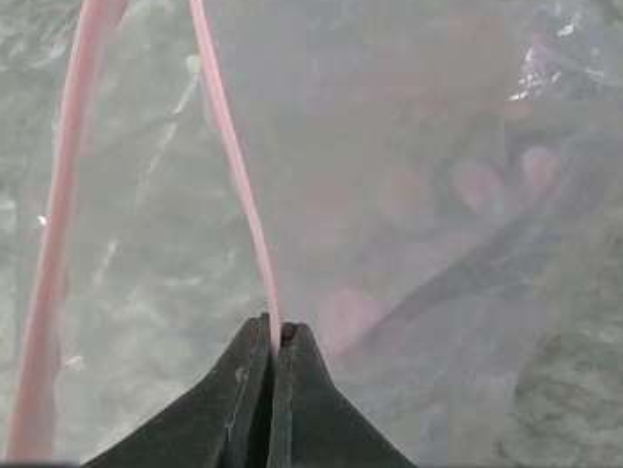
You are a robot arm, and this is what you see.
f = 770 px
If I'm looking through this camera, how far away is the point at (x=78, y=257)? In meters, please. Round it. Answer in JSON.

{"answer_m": 0.36}

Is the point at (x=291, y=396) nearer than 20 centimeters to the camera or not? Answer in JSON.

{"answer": true}

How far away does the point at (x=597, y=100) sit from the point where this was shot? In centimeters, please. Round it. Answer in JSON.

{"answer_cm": 45}

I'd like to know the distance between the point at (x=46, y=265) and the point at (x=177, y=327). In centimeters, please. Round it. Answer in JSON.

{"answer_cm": 7}

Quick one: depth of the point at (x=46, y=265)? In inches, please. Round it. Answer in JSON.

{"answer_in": 14}

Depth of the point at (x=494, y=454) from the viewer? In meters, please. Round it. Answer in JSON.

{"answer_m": 0.38}

